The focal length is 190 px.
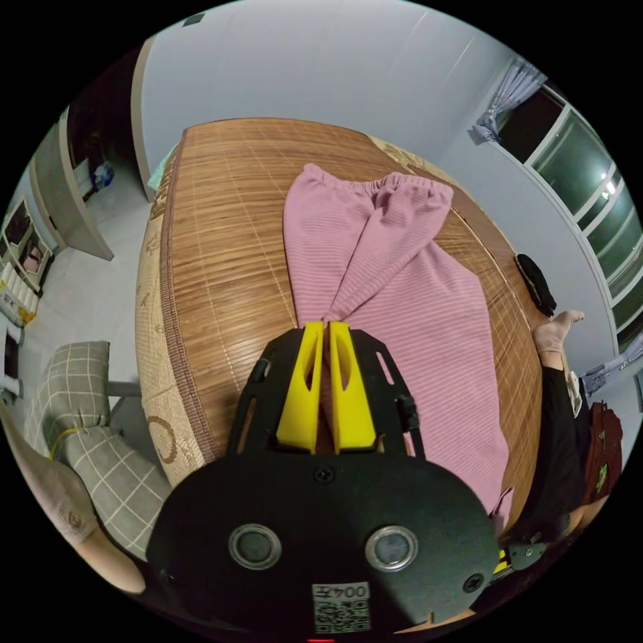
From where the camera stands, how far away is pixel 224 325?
16.2 centimetres

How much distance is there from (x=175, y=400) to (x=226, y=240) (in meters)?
0.184

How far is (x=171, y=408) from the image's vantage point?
0.415ft

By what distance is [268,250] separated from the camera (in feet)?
0.684

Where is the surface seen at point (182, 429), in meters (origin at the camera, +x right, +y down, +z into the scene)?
(-0.126, 0.089, 0.123)

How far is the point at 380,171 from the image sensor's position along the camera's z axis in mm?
437

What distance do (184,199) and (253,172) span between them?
5.53 inches

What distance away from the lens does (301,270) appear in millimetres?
202

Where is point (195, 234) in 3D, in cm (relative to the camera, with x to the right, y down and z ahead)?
(-16.3, -11.6, 18.6)

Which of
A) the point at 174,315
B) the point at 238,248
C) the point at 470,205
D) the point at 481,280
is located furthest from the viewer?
the point at 470,205

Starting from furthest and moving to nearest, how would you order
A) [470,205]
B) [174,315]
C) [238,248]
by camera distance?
1. [470,205]
2. [238,248]
3. [174,315]

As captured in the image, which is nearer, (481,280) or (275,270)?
(275,270)

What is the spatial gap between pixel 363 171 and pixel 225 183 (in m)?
0.357

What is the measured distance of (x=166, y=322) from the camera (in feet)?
0.481

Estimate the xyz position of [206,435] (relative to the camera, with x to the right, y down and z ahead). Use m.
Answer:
(-0.100, 0.091, 0.124)

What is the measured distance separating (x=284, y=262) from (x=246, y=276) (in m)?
0.047

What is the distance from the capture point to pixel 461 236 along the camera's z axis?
428 millimetres

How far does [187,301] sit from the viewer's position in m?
0.157

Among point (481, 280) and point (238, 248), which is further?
point (481, 280)

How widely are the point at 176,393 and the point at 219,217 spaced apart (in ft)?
0.722

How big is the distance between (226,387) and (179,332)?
0.070 m

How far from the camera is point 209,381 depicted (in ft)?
0.465

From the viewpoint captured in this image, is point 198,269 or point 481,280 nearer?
point 198,269
